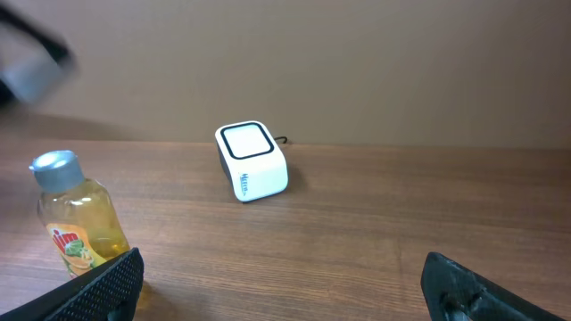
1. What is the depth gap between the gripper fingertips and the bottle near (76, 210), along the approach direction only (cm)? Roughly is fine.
13 cm
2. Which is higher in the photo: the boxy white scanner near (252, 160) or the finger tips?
The boxy white scanner near (252, 160)
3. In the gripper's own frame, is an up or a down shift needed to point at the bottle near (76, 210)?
Down
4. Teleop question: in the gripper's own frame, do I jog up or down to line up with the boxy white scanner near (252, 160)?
Down
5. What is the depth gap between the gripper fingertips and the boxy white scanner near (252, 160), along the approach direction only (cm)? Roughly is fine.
33 cm
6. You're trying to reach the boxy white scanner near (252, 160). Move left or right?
Left
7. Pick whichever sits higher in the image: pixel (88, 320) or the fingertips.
The fingertips
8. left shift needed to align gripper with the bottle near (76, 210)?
Yes
